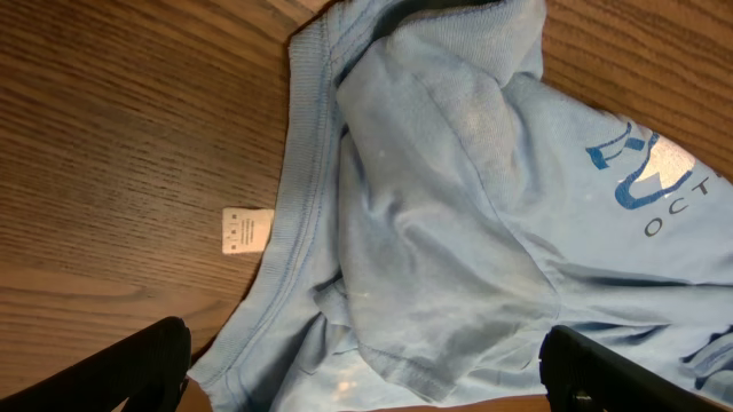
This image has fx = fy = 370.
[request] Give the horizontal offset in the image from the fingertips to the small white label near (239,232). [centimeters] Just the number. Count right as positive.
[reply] -6.4
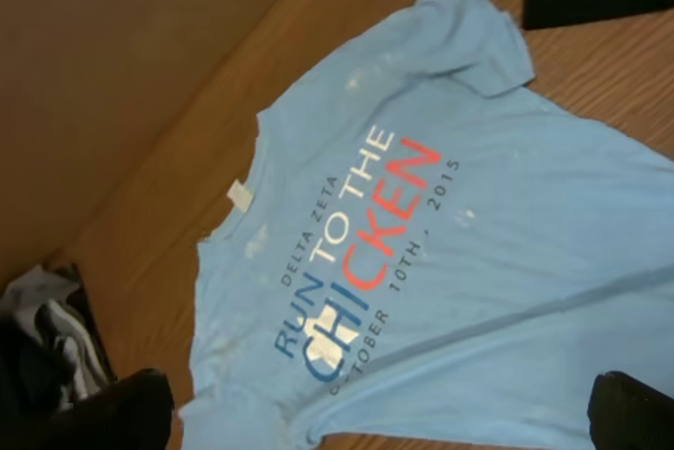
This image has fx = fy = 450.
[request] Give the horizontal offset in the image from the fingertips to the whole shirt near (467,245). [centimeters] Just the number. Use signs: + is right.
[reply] 9.1
